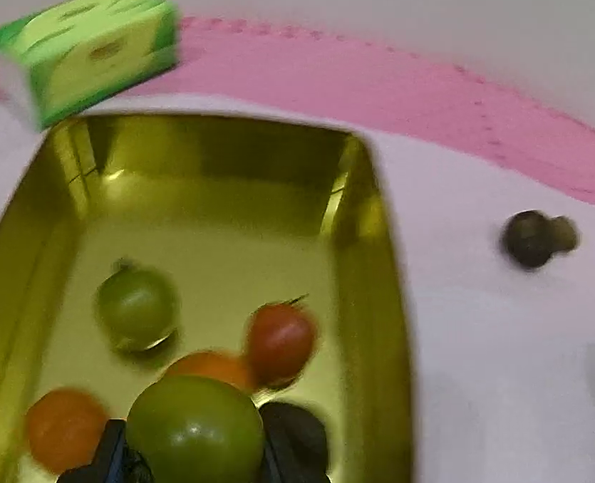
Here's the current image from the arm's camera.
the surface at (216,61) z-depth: 0.36 meters
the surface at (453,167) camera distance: 0.32 meters
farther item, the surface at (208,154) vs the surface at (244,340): the surface at (208,154)
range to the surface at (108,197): 0.24 meters
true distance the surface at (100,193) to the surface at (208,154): 0.07 meters
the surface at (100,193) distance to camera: 0.24 meters
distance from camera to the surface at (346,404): 0.19 meters
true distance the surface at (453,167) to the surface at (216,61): 0.21 meters
